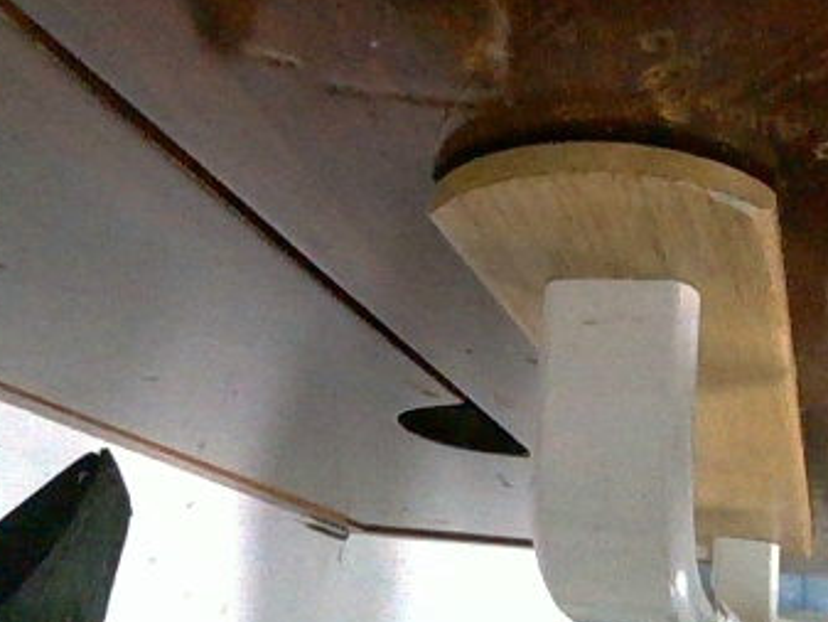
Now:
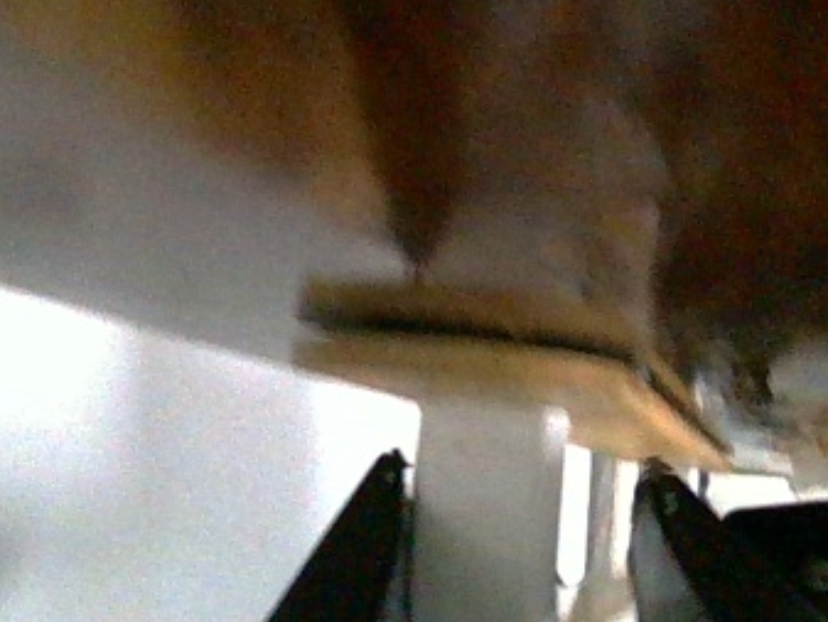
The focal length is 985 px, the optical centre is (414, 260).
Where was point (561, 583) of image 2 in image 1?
moved
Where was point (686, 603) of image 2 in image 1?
on the gripper
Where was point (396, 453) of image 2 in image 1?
moved
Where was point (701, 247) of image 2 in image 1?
moved
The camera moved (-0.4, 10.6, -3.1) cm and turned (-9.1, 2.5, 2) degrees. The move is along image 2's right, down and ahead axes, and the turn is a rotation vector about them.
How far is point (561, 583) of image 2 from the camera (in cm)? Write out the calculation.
In image 1: it moved, so can't triangulate
Estimated depth ≈ 8.3 cm
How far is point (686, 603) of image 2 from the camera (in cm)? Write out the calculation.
In image 1: it moves with the camera, so can't triangulate
Estimated depth ≈ 8.6 cm
